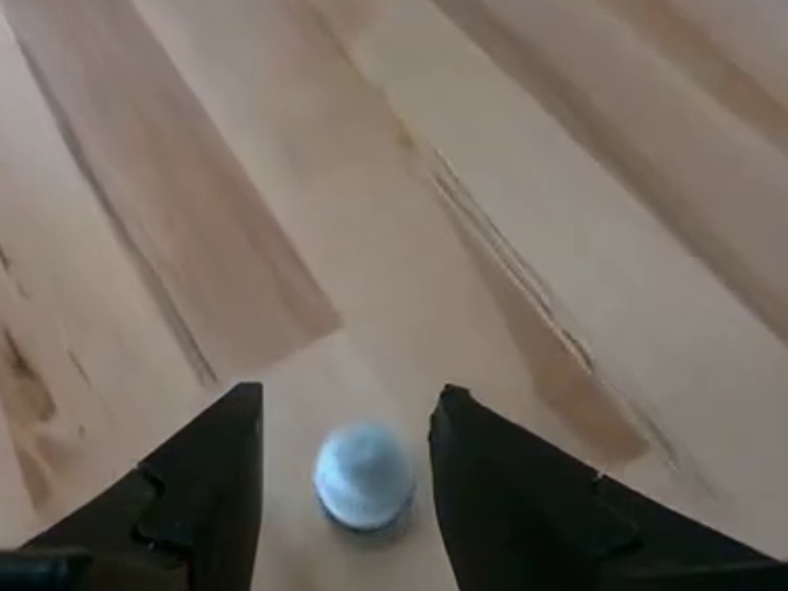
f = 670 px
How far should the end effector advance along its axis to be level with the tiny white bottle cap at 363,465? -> About 0.8 centimeters along the axis.
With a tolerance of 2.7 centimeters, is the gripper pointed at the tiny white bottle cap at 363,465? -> Yes.
